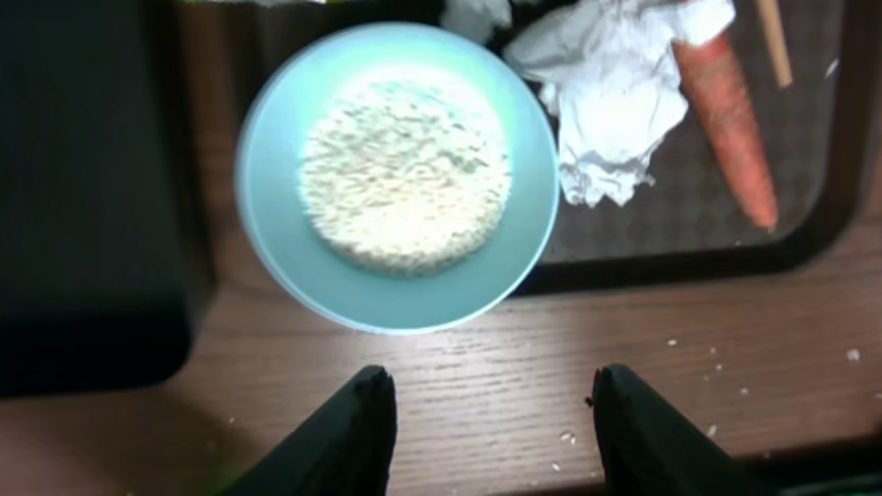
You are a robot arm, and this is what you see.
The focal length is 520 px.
Input: Does the small pale blue bowl located at x=380, y=304 measure wider than 0.2 metres across?
Output: No
